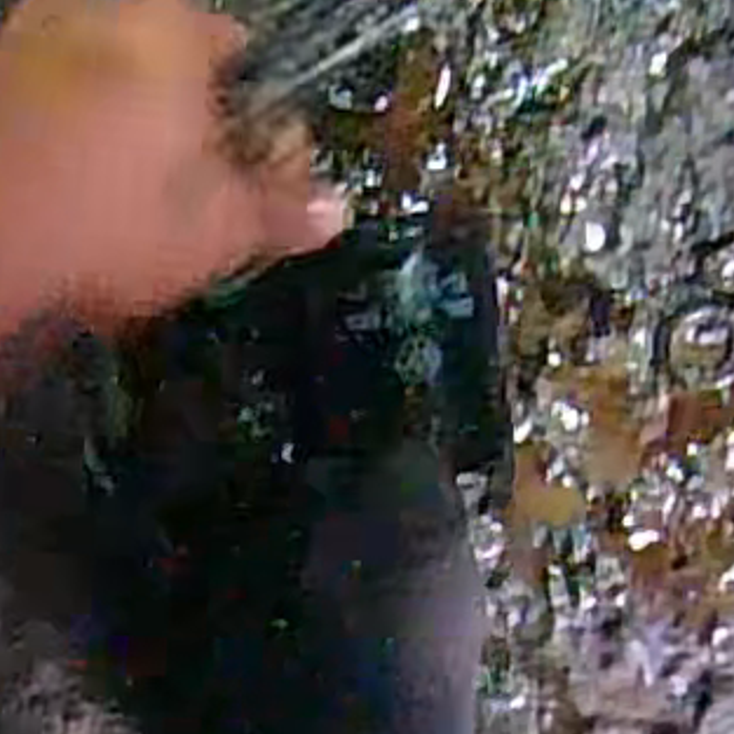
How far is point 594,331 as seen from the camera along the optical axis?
0.521 m

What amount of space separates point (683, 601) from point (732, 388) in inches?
3.19

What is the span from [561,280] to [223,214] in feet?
0.641

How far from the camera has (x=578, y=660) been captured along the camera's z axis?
0.538 m

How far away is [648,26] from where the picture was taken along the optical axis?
505 mm

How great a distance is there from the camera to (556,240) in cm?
51.7

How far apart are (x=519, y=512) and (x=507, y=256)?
0.092m

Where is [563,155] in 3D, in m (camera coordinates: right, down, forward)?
(0.069, -0.073, 0.513)

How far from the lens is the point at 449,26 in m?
0.508

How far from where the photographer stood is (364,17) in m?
0.503

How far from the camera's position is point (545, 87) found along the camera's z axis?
51.0cm

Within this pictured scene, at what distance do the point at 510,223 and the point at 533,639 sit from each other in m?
0.152

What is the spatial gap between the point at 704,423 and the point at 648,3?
0.147 m

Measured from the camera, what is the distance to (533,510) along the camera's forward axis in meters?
0.532

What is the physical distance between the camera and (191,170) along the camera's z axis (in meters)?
0.344

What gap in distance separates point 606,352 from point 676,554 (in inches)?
3.14

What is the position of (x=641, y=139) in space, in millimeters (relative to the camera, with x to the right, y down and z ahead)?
(95, -79, 511)

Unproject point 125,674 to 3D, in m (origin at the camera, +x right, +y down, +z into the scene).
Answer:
(-0.088, 0.112, 0.537)
